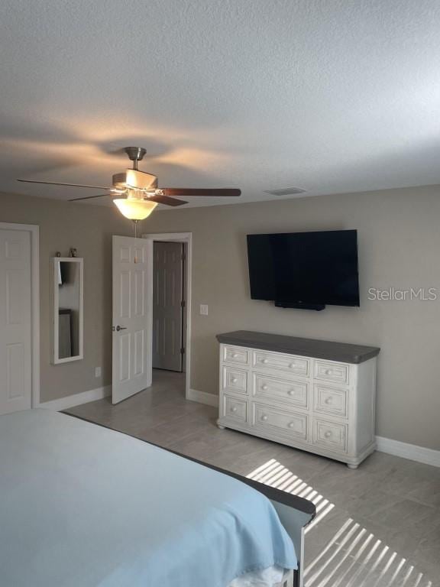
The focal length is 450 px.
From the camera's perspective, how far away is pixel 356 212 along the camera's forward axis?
4.19m

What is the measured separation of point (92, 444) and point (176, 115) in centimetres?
173

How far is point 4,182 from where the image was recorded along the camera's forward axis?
3.96 metres

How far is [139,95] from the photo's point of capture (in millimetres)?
1947

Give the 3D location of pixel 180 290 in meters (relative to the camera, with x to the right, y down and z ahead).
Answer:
(-0.60, -0.04, 6.95)

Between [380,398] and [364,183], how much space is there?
193cm

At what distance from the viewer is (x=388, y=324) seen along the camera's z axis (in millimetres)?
4051

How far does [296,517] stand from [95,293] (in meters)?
3.97

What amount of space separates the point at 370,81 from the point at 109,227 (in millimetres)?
4250

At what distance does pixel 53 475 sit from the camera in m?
2.05

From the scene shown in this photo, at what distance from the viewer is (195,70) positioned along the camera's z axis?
169 centimetres

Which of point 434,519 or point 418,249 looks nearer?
point 434,519

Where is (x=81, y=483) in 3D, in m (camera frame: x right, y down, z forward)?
(-0.61, 0.83, 1.98)

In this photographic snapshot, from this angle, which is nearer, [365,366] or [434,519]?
[434,519]

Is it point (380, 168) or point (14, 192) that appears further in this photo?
point (14, 192)

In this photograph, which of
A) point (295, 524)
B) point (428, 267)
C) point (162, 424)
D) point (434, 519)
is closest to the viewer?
point (295, 524)

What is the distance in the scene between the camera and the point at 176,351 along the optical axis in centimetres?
700

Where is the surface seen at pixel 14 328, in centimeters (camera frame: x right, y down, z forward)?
(-212, 36, 468)

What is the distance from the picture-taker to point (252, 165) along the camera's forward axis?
317 centimetres

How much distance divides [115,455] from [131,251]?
3566mm

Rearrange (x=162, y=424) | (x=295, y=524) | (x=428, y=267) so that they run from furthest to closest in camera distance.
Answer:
1. (x=162, y=424)
2. (x=428, y=267)
3. (x=295, y=524)

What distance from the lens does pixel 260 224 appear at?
191 inches

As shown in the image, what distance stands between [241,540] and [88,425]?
1235mm
